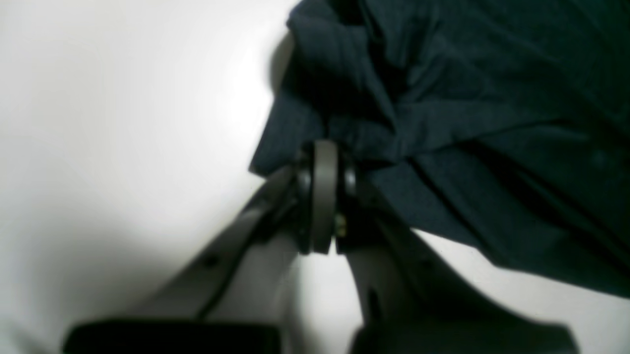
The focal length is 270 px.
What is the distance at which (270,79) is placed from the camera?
145mm

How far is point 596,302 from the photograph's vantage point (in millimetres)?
213

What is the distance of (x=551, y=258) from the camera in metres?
0.196

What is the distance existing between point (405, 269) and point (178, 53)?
142 mm

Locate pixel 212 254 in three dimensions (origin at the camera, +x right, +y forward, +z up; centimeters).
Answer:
(-2.6, 6.4, -1.8)

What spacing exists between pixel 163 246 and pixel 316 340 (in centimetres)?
10.0

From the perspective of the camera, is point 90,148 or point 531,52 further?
point 531,52

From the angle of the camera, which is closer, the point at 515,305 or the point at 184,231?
the point at 184,231

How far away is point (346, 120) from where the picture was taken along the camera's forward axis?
0.146 metres

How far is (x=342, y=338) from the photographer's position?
0.159m

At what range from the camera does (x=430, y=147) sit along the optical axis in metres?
0.160

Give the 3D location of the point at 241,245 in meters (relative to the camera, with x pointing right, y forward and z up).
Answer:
(-0.020, 0.067, -0.016)

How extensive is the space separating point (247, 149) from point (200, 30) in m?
0.064

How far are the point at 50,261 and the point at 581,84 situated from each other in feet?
1.155

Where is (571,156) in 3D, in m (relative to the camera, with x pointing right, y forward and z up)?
(0.189, 0.199, 0.018)

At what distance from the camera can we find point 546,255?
195mm

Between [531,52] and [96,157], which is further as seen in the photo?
[531,52]

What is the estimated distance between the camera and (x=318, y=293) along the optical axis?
0.509 feet

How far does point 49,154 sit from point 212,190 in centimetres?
7.2

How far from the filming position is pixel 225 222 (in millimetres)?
141
